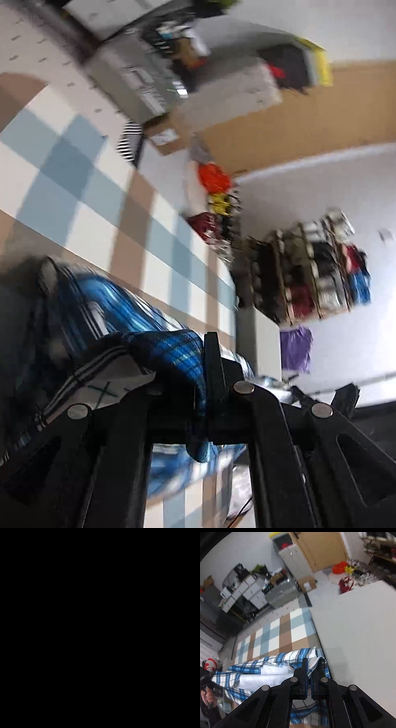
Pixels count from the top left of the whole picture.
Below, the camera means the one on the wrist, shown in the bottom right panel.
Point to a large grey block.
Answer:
[366,637]

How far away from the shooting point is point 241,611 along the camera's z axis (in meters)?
1.62

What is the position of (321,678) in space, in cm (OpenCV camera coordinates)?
(2.1, 4.5, 7.5)

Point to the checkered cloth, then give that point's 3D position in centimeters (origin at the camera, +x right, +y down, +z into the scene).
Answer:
(279, 634), at (-7.8, 1.9, 37.7)

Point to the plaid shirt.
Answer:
[253, 670]

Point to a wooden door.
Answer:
(321,548)

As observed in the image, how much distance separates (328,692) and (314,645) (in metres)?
0.22

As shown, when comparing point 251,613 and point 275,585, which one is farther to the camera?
point 251,613

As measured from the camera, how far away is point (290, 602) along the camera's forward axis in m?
1.30

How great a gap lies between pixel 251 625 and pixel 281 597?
0.86 m

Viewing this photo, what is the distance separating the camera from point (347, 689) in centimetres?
5.9

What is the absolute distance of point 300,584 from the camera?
1.14 meters

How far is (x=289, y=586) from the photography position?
43.00 inches

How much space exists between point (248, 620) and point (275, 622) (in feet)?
5.46

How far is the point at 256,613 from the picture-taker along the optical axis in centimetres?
171.5

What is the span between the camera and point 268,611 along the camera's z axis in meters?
1.54

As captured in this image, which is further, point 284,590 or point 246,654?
point 284,590

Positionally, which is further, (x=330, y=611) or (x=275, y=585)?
(x=275, y=585)

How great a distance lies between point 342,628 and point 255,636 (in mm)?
437

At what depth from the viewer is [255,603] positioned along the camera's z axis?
4.757 ft

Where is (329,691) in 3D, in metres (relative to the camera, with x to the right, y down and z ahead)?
(0.023, 0.047, 0.057)
